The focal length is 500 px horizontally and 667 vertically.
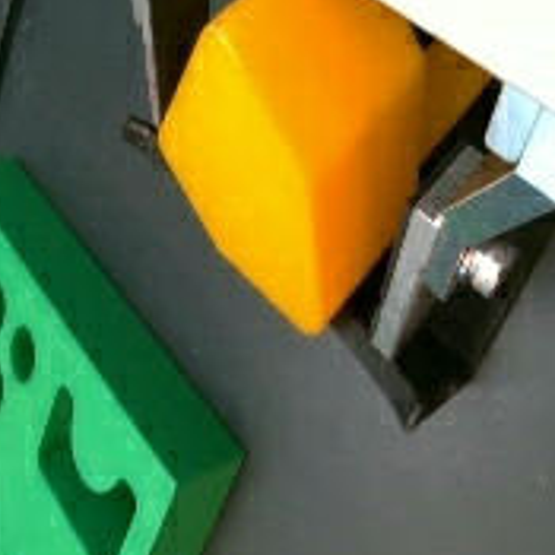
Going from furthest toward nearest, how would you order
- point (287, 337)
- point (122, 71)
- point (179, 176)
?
point (122, 71), point (287, 337), point (179, 176)

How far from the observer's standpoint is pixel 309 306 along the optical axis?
128 millimetres

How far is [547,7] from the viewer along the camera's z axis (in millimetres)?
65

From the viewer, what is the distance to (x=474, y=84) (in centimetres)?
15.6

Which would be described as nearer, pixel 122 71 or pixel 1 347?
pixel 1 347

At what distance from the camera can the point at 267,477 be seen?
226 mm

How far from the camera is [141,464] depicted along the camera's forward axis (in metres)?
0.20

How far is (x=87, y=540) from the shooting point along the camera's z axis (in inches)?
8.63

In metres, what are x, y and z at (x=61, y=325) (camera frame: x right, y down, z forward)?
(-0.101, 0.017, 0.225)

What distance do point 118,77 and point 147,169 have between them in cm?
4.8

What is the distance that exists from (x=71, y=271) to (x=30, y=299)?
0.03 meters

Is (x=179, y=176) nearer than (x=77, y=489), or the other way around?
(x=179, y=176)

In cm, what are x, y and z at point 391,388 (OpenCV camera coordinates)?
(2.9, 2.1, 12.9)

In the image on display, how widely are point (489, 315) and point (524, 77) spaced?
0.377 ft

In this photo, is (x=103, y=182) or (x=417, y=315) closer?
(x=417, y=315)

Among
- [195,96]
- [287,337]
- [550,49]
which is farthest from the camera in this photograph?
[287,337]

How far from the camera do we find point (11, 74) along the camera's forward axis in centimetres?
33.4

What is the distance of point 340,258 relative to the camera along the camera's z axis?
122mm

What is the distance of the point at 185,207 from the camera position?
0.25 meters

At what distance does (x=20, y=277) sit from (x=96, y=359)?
60 mm

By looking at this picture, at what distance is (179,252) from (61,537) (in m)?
0.12

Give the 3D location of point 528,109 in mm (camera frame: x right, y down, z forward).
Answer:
(46, -23, 95)

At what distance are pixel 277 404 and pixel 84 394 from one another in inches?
3.43
